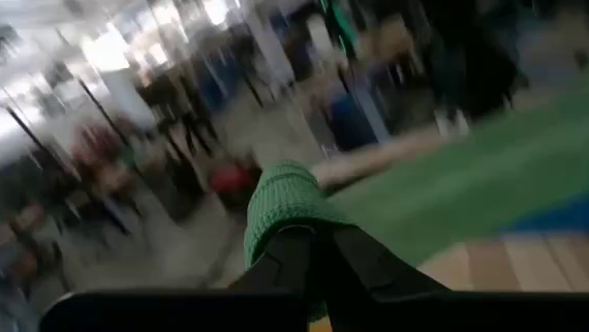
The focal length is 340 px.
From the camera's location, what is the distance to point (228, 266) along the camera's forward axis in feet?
7.72

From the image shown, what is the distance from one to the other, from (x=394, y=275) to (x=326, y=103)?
250.9cm

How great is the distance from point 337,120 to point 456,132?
75.09 inches

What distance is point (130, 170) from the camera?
3556mm

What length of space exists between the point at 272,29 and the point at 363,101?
83.21 inches

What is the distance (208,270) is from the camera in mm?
2465

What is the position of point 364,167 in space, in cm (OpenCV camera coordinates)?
(15.4, 0.2, 74.9)

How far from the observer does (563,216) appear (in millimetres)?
404

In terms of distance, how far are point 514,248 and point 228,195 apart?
8.962ft

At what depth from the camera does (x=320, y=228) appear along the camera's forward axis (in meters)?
0.09

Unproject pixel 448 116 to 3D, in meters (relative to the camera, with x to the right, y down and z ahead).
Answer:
(0.321, -0.103, 0.702)

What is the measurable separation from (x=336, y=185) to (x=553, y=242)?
0.41 m

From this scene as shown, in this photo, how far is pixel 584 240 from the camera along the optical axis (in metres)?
0.37

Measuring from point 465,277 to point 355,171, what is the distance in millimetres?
378

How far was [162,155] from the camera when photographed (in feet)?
12.22

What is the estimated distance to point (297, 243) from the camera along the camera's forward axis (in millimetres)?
78

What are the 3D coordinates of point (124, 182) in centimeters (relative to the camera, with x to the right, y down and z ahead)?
(-183.0, 17.8, 354.1)

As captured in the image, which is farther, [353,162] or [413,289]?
[353,162]

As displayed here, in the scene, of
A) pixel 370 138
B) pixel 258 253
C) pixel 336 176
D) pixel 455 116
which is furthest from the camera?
pixel 370 138

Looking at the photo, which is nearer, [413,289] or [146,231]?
[413,289]

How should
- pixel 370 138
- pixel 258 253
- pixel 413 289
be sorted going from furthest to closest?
pixel 370 138 > pixel 258 253 > pixel 413 289

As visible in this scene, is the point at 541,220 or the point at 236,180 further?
the point at 236,180

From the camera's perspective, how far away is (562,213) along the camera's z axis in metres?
0.41
